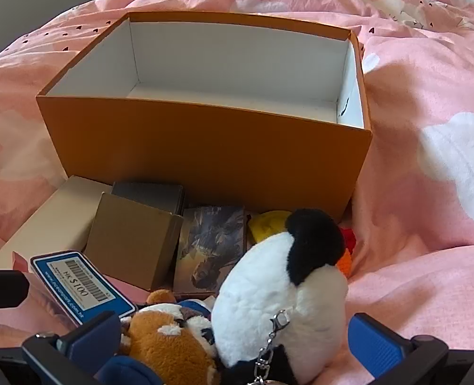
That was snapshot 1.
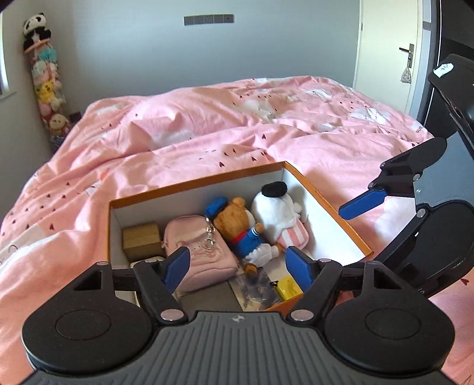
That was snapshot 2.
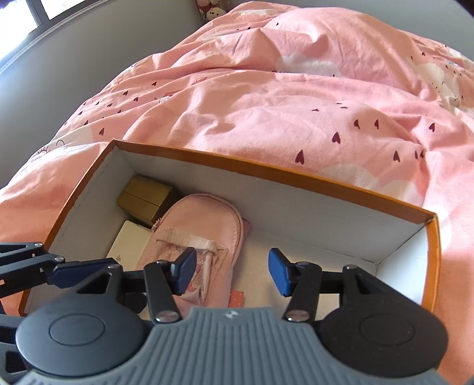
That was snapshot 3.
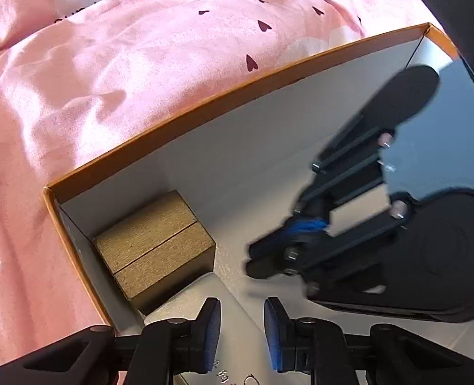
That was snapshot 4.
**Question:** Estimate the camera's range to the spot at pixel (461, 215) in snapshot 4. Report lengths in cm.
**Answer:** 9 cm.

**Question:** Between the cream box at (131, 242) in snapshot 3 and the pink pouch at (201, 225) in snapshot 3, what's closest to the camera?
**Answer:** The pink pouch.

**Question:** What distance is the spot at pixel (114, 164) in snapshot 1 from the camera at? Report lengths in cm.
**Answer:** 34 cm.

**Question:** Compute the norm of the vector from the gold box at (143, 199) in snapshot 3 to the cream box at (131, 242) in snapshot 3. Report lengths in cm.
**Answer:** 6 cm.

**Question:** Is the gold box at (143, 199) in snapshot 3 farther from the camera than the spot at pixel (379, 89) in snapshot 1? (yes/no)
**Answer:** No.

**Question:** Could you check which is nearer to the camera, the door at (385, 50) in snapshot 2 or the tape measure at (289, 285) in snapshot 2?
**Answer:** The tape measure.

